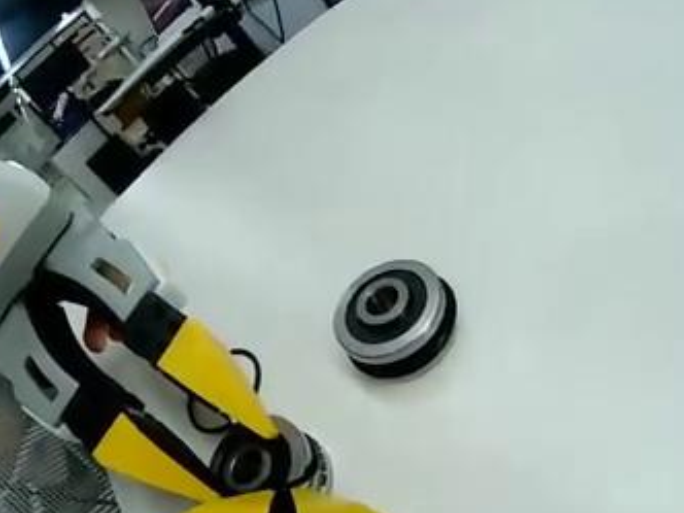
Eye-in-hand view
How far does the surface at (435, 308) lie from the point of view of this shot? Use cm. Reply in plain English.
Roughly 14.0 cm from the viewpoint.
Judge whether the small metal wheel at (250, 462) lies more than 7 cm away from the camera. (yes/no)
Yes
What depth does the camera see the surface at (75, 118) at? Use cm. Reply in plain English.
323.5 cm, roughly.
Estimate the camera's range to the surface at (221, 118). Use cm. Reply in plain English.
I'd say 50.8 cm.
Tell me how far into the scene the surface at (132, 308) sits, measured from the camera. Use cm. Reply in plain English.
The camera is 14.5 cm from the surface at (132, 308).
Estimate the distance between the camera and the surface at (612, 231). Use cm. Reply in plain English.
Around 14.1 cm.
